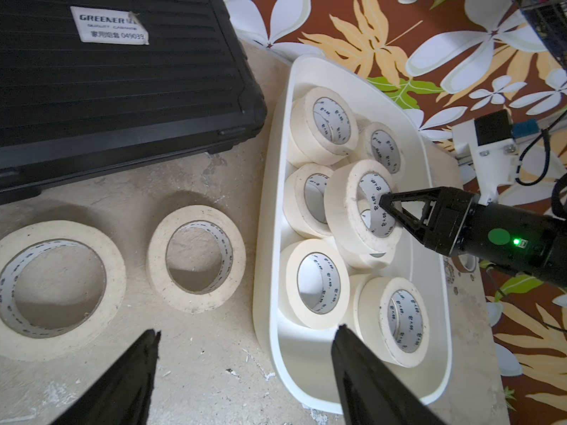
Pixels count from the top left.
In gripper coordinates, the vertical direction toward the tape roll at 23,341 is down.
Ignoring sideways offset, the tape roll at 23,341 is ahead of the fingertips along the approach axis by 6.8 cm.
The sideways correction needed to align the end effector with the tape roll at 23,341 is 18.9 cm left.
